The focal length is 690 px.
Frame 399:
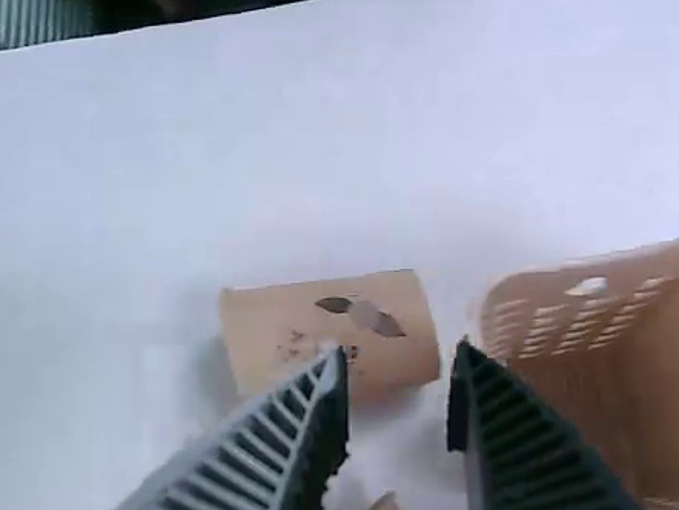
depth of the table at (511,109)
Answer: 37.2 centimetres.
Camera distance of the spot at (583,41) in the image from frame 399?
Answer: 37.7 centimetres.
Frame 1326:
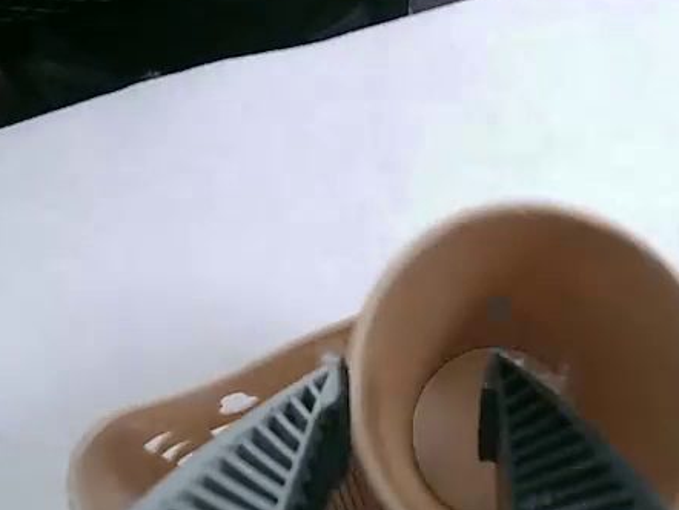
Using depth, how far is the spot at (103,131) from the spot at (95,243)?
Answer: 6.7 centimetres.
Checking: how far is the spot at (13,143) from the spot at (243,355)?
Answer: 17.8 centimetres.
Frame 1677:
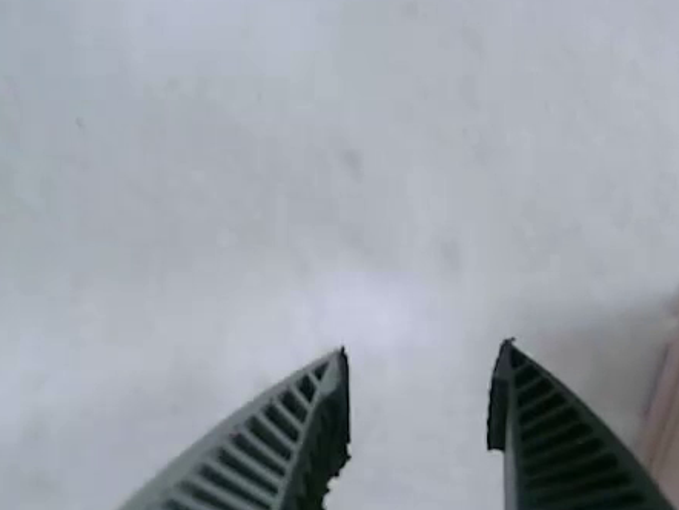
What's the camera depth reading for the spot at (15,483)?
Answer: 16.2 centimetres.
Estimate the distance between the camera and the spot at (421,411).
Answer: 16.3 centimetres.
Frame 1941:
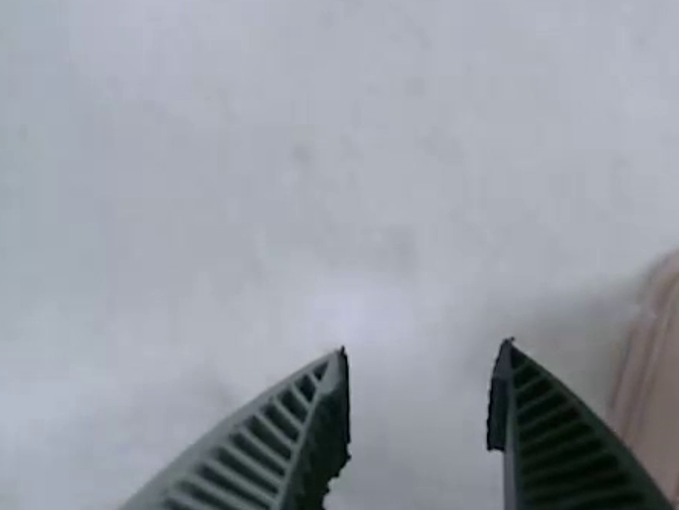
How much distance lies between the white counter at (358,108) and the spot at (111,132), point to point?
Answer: 5.5 centimetres.
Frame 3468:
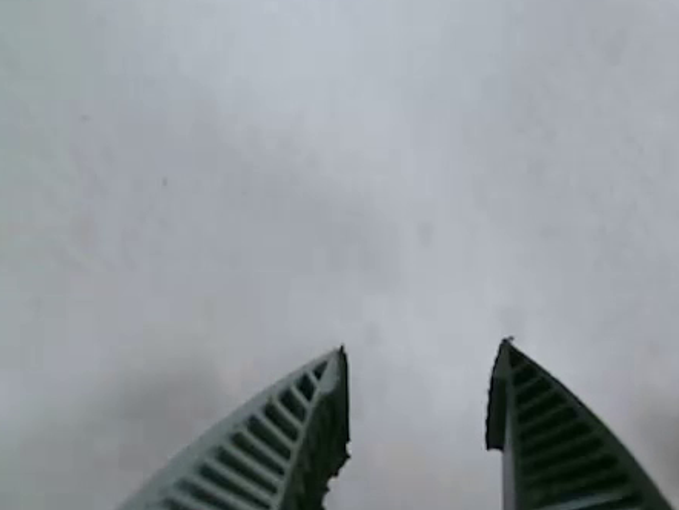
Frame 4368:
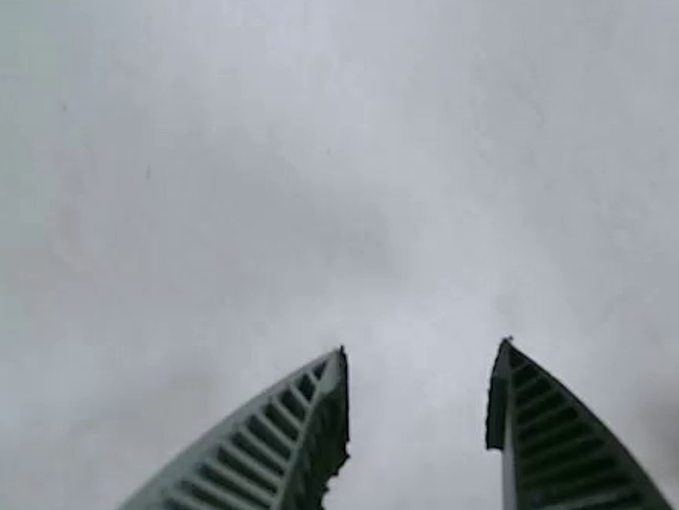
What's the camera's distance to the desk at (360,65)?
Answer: 15.4 centimetres.
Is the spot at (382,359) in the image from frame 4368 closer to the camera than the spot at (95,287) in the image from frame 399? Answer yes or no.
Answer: Yes.
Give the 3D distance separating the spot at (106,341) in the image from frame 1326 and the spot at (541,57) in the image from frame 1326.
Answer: 28.4 centimetres.
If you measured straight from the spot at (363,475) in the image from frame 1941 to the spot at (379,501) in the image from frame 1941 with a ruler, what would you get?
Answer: 0.7 centimetres.
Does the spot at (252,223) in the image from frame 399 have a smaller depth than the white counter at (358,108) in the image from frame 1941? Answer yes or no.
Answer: No.
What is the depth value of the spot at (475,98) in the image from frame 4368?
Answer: 15.5 centimetres.
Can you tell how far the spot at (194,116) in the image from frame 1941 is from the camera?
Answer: 15.8 centimetres.
